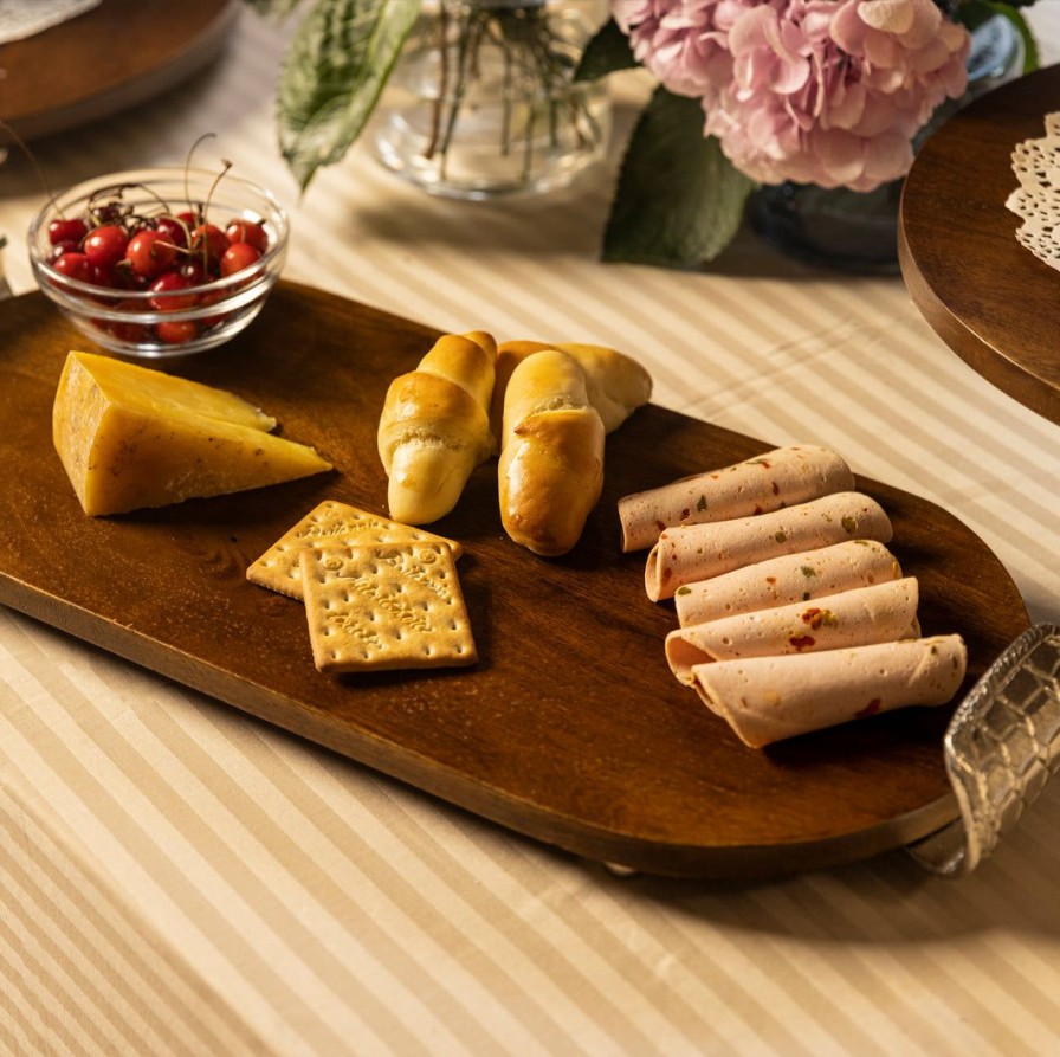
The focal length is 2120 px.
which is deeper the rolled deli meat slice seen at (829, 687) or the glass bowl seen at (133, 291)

glass bowl

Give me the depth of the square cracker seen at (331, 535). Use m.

0.723

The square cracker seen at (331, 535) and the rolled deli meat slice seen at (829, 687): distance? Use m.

0.182

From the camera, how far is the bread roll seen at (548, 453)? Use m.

0.720

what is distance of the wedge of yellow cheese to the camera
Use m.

0.736

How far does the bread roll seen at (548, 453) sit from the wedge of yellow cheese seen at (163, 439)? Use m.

0.134

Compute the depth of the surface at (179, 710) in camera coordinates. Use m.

0.708

